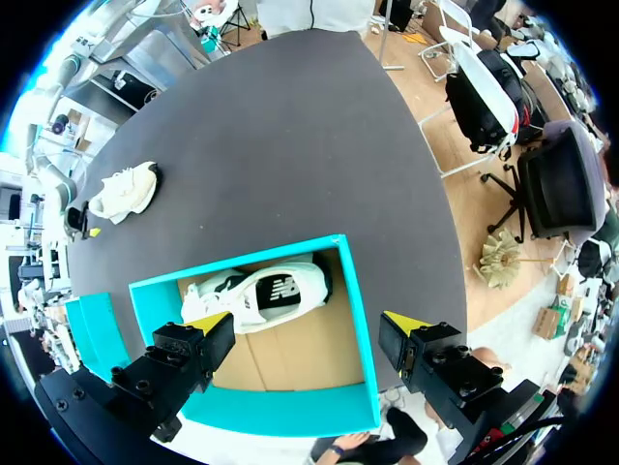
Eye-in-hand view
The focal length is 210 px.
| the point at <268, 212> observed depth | 37.1 centimeters |
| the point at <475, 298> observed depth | 94.6 centimeters |
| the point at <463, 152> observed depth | 99.7 centimeters |
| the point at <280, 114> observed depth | 38.1 centimeters |
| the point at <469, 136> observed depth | 62.4 centimeters |
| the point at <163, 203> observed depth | 40.8 centimeters |
